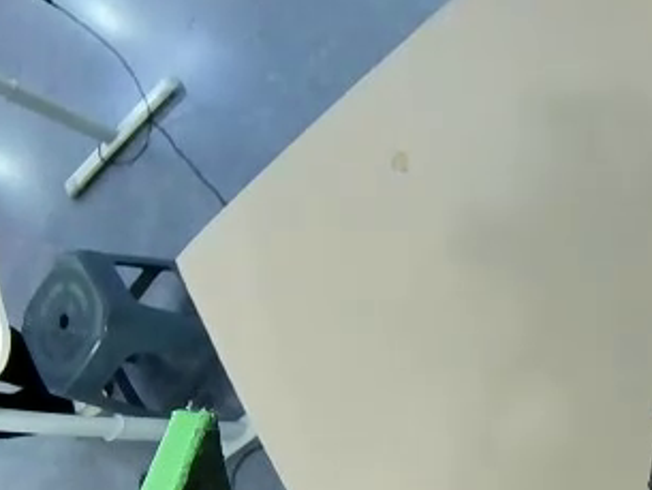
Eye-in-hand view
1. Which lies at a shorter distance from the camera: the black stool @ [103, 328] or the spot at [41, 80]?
the black stool @ [103, 328]
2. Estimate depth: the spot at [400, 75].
0.72 m
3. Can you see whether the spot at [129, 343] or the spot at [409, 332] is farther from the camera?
the spot at [129, 343]
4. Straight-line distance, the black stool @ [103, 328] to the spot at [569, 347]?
1.17 m
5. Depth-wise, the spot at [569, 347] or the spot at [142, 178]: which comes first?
the spot at [569, 347]
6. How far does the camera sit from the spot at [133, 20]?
2.40 m
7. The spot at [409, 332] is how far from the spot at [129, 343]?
1.07 m
